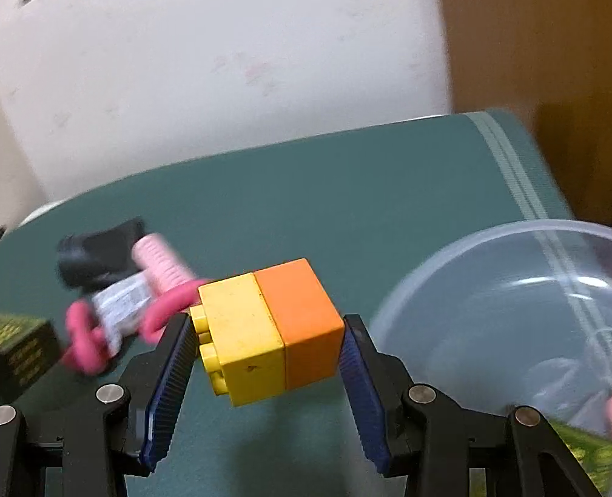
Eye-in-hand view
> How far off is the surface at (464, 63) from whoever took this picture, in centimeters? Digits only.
44
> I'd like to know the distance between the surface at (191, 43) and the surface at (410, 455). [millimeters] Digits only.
589
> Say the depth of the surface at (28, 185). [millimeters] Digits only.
597
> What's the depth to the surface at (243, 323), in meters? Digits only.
0.11
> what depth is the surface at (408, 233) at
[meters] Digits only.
0.26
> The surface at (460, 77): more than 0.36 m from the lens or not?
Yes.
